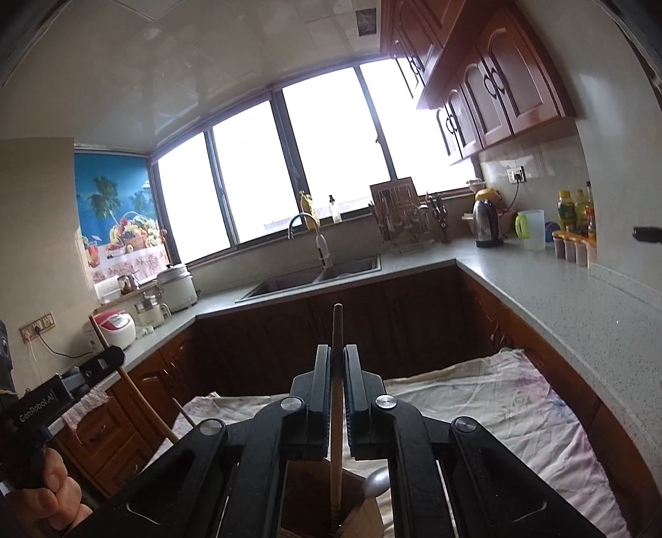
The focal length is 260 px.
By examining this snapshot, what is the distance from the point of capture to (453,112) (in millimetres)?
1245

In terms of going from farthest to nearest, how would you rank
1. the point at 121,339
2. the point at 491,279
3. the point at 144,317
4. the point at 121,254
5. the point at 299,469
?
1. the point at 121,254
2. the point at 144,317
3. the point at 121,339
4. the point at 491,279
5. the point at 299,469

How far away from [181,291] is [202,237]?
0.656 m

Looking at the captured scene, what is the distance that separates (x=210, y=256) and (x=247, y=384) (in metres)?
1.115

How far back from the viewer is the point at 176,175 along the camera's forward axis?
6.408 ft

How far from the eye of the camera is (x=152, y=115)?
4.461 ft

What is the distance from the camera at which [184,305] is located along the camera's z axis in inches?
62.14

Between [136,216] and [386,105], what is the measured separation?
7.202ft

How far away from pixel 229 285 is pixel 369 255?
1108 millimetres

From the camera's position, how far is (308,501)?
16.7cm

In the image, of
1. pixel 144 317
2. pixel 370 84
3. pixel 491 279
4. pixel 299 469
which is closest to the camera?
pixel 299 469

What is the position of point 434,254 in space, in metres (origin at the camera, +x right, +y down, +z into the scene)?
(0.512, -0.078, 1.228)

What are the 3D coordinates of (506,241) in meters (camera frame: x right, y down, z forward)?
(0.862, -0.145, 1.066)

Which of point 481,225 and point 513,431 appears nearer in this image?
point 513,431

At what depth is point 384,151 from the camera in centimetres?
179.7

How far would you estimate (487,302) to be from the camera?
2.480 ft

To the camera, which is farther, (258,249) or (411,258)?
(258,249)

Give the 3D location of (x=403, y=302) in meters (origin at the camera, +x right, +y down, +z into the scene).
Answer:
(0.338, 0.152, 1.178)

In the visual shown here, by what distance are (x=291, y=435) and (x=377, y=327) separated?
120.4 cm

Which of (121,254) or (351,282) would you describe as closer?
(351,282)

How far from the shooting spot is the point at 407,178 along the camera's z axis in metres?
1.546

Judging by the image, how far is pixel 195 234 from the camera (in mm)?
2060

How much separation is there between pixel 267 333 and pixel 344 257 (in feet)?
2.453
